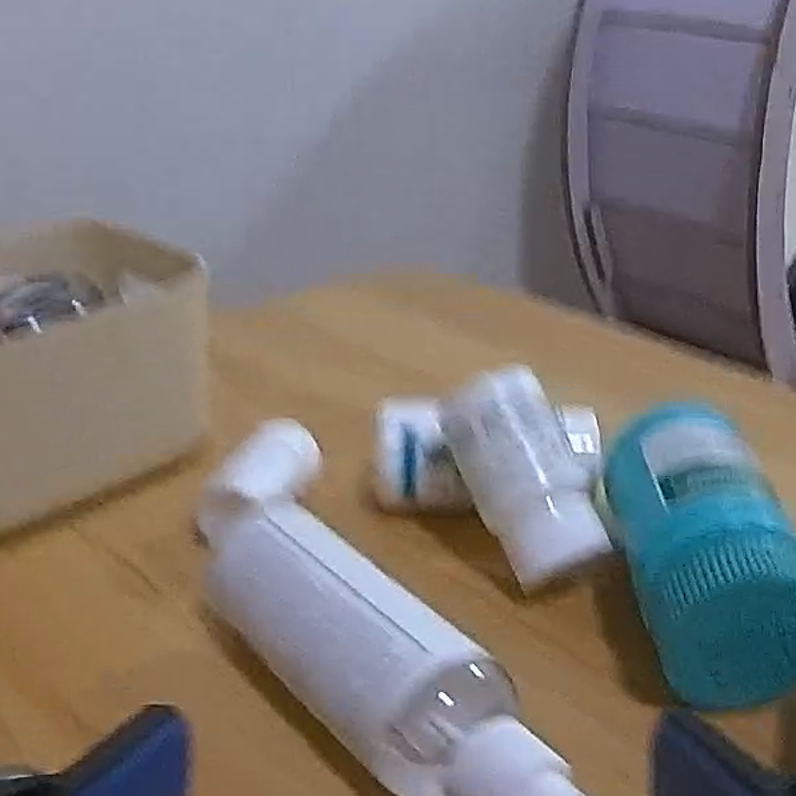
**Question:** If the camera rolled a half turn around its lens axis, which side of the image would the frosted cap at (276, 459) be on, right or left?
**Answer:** right

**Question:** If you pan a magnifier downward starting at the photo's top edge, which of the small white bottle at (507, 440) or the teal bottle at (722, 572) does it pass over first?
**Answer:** the small white bottle

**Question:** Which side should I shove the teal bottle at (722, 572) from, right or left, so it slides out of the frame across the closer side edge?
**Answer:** left

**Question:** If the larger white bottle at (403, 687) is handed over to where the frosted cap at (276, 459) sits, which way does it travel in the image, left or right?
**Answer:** left

